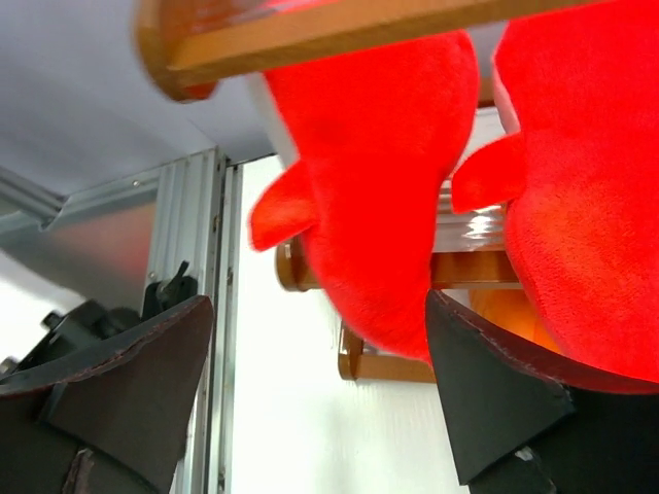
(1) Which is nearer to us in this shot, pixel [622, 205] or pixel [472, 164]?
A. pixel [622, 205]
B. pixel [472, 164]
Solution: A
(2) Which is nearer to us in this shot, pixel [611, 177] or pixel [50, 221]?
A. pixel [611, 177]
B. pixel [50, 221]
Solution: A
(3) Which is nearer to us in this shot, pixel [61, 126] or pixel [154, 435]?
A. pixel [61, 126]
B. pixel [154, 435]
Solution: B
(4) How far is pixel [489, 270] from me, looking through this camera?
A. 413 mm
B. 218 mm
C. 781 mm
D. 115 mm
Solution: B
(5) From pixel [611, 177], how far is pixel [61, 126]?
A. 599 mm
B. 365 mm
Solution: A
